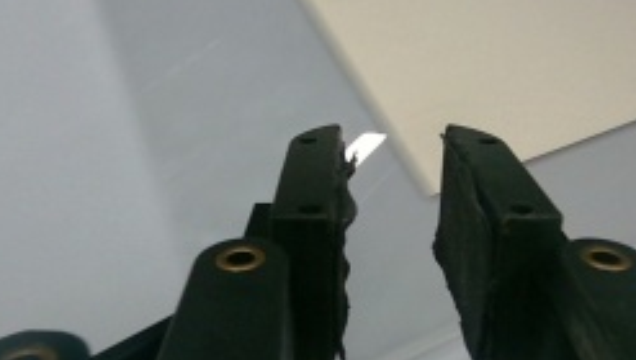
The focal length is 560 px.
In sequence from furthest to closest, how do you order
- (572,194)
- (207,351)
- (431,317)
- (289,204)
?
(572,194) > (431,317) > (289,204) > (207,351)

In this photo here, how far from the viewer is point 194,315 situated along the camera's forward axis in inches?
2.61

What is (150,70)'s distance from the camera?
0.239 m

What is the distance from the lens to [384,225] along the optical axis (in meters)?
0.195

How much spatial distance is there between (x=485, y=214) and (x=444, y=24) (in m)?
0.197

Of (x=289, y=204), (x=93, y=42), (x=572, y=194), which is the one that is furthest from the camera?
(x=93, y=42)

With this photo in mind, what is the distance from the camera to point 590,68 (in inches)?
9.68

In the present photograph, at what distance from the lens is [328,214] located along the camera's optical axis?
8.2 cm

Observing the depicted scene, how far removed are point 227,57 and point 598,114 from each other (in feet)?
0.524

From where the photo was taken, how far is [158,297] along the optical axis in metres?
0.178

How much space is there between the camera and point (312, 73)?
0.240 meters

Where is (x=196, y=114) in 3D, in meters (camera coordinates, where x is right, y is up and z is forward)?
(-0.047, 0.026, 0.225)

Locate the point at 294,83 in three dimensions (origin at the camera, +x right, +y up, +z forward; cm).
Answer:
(-0.9, 4.0, 23.6)

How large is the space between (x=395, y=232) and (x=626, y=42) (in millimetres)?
160

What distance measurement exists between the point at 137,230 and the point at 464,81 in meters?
0.145

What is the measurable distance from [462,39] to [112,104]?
0.505 feet

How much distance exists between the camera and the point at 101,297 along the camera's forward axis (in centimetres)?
17.8

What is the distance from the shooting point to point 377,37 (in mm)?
255

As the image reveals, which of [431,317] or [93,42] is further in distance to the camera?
[93,42]

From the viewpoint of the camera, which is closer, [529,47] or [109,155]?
[109,155]

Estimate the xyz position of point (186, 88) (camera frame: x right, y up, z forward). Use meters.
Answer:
(-0.053, 0.037, 0.233)

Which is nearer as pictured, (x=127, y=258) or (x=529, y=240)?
(x=529, y=240)

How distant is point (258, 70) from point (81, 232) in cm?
9.7
